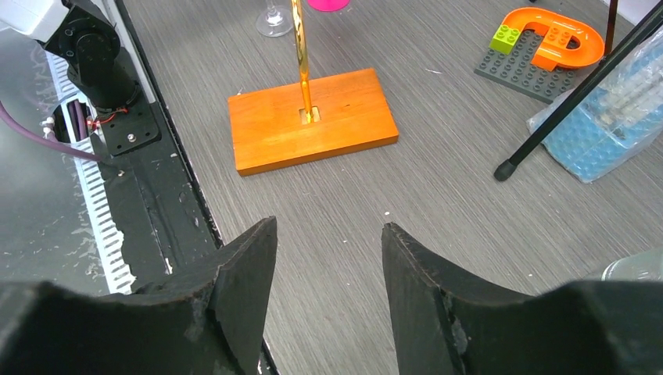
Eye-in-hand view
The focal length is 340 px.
(1) Let me know the depth of the surface at (102, 287).
Solution: 384 mm
(2) Find the depth of the surface at (298, 176).
Solution: 438 mm
(3) I need to know which is nearer the camera, the surface at (449, 58) or the surface at (380, 144).
Solution: the surface at (380, 144)
(4) Depth to the surface at (545, 24), please.
Solution: 502 mm
